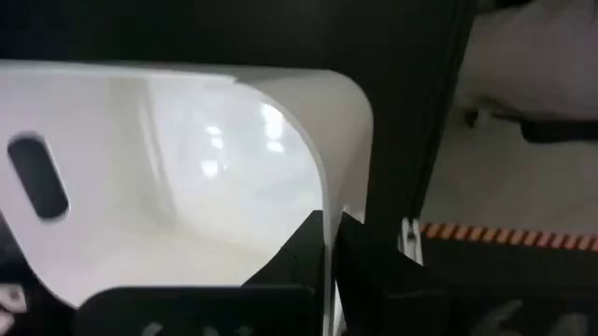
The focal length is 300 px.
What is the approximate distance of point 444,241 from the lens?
123.0 centimetres

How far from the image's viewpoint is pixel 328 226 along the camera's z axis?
0.085 metres

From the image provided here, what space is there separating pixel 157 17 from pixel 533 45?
57.5 cm

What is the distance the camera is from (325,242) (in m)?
0.080

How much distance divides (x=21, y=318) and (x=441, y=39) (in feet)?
1.550

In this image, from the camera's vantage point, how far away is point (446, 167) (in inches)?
44.37

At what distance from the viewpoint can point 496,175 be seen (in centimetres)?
115.2

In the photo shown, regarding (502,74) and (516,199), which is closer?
(502,74)

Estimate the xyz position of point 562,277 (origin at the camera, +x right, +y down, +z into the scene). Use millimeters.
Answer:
(1135, 463, 1300)

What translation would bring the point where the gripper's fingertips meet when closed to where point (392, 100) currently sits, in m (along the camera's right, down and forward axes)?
(0.078, -0.088, 0.183)

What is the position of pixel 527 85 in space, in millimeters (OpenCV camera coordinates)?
(398, -151, 527)

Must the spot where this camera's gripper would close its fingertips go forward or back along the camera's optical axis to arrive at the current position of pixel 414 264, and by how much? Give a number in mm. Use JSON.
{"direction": "back", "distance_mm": 43}

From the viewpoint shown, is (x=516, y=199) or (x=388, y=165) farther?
(x=516, y=199)

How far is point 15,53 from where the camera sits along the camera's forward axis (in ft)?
0.860

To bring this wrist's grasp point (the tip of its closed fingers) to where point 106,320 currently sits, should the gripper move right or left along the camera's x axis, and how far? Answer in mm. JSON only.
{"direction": "left", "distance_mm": 32}

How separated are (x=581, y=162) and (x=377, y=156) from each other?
1308mm

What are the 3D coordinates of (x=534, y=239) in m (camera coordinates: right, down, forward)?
(0.978, 0.286, 1.254)

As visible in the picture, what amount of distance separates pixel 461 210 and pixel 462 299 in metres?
1.325

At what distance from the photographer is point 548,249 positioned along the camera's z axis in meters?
1.270

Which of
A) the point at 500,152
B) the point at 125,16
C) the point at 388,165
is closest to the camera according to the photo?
the point at 125,16

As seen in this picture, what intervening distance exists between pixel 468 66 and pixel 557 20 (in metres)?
0.137

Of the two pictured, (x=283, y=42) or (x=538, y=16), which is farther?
(x=538, y=16)

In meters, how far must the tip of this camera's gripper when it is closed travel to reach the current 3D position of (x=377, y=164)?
0.218

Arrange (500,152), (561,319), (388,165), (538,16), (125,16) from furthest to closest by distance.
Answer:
(500,152) > (538,16) > (388,165) > (125,16) > (561,319)

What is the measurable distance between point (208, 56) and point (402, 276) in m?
0.266

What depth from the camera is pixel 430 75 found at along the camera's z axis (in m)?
0.286

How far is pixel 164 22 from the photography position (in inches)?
10.24
